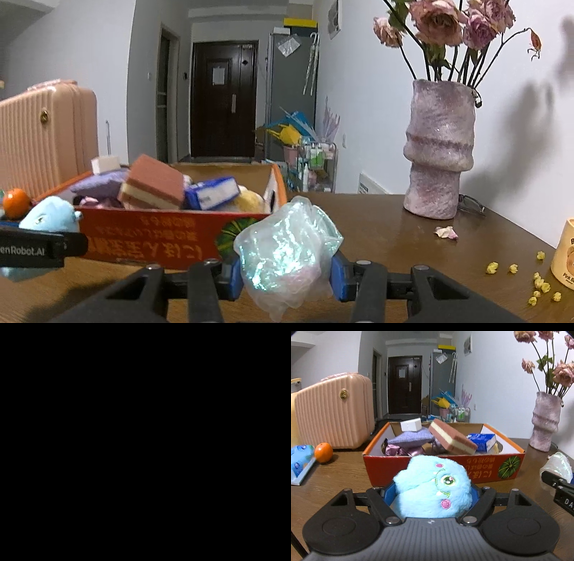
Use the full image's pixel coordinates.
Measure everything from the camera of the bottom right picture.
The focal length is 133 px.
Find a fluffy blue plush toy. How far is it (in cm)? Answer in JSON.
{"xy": [432, 488], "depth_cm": 11.5}
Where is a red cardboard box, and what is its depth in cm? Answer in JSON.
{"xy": [482, 467], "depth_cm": 23.8}
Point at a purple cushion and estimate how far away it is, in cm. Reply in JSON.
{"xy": [411, 438], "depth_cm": 24.9}
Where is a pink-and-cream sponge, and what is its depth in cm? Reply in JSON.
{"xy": [452, 439], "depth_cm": 22.7}
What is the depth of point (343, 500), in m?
0.08
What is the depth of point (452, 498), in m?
0.11
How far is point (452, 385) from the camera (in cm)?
269.5
